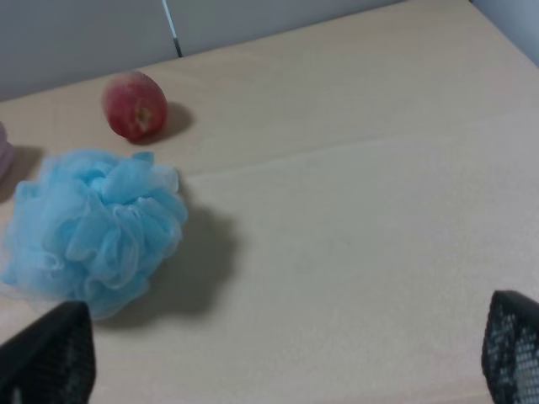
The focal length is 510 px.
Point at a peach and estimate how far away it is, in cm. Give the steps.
Location: (133, 101)
Opposite edges: (122, 74), (147, 136)
Size in pixels = sqrt((147 - 122)^2 + (136 - 74)^2) = 67 px
Physical size: about 6.9 cm
Distance = focal length * physical size / size in pixels = 510 * 6.9 / 67 = 52.5 cm
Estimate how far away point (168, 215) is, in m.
0.410
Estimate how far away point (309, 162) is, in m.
0.521
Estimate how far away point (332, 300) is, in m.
0.416
